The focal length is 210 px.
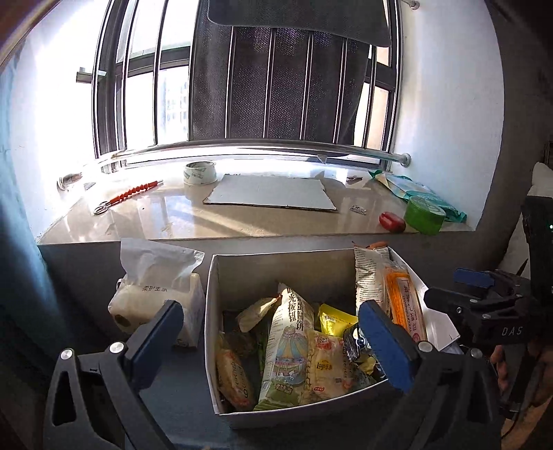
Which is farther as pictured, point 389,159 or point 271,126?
point 389,159

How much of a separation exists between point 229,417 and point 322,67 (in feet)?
2.83

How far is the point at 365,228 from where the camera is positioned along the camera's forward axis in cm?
38.3

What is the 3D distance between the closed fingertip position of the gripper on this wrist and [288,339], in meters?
0.13

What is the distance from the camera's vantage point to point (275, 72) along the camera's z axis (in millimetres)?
538

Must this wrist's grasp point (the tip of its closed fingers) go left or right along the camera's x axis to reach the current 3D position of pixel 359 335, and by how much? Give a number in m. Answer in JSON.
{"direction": "right", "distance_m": 0.108}

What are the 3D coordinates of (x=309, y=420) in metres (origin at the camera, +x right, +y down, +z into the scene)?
(0.045, 0.223, 0.188)

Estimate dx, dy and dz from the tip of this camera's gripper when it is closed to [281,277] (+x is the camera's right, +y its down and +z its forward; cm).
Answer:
(1.4, 2.2, 18.8)

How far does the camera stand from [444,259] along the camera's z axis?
0.47 metres

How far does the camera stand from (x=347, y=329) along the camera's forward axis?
251 mm

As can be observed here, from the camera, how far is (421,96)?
55.7 cm

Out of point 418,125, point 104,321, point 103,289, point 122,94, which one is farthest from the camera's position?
point 418,125

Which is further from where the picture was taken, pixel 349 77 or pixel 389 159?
pixel 389 159

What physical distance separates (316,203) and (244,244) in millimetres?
209

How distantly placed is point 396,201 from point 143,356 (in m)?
0.65

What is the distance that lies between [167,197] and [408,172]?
0.92 metres

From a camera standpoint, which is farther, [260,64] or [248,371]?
[260,64]

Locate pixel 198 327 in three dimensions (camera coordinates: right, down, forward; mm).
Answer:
(-113, 136, 294)

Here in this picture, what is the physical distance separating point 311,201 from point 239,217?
170 millimetres

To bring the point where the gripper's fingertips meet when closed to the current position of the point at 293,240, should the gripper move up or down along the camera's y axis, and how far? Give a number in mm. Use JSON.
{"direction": "up", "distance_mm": 33}

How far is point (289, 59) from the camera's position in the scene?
512mm

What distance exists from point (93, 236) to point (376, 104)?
1052 mm

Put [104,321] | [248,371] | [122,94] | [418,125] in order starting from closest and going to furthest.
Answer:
[248,371] < [104,321] < [122,94] < [418,125]

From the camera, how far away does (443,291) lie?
0.13 meters

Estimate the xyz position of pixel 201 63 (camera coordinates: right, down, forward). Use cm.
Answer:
(-22.9, -56.9, 48.4)

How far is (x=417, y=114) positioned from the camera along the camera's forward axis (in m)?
0.62

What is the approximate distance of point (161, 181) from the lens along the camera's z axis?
0.54 meters
